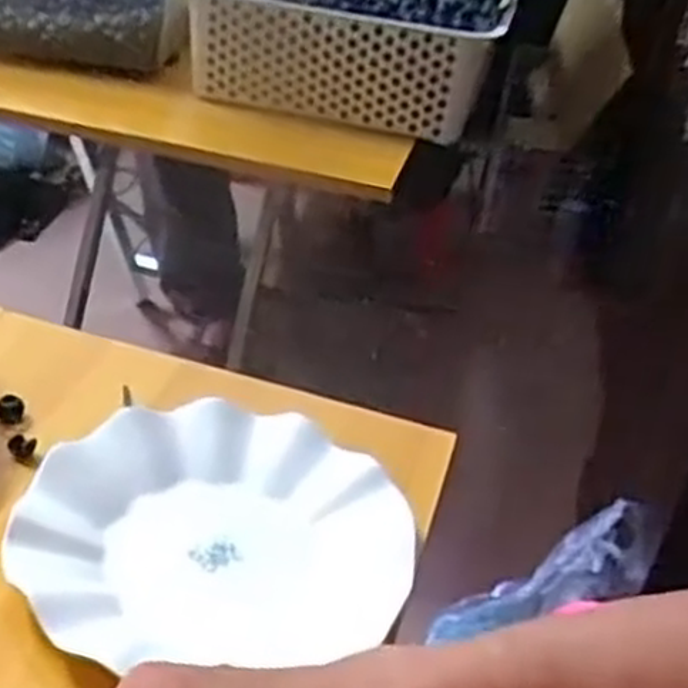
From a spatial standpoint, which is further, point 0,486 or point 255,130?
point 255,130

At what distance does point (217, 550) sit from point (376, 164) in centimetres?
52.6

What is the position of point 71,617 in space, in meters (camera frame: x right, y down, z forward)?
(-0.117, 0.117, 0.433)

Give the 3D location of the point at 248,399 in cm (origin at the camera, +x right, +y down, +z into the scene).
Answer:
(-5.9, 3.4, 62.3)

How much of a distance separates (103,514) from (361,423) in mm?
177

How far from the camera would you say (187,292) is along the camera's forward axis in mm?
1485

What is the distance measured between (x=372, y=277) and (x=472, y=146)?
436 millimetres

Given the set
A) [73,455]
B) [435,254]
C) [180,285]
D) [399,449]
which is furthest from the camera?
[435,254]

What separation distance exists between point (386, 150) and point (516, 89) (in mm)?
1096

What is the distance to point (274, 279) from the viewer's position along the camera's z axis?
1.576m

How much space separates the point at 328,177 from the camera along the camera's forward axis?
0.920 metres

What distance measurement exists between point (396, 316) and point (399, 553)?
1196mm

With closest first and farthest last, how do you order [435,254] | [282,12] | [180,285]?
[282,12]
[180,285]
[435,254]

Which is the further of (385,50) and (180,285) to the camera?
(180,285)

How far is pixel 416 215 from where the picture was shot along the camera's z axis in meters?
1.662

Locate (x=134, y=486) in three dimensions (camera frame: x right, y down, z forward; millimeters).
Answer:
(-109, 74, 524)

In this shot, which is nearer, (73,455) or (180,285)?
(73,455)

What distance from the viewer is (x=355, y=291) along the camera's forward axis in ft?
5.390

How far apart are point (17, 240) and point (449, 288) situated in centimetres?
76.4

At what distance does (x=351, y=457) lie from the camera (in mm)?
540

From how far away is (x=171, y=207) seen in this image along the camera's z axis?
1394mm

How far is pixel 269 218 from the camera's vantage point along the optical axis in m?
1.479

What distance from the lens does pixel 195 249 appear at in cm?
145.6
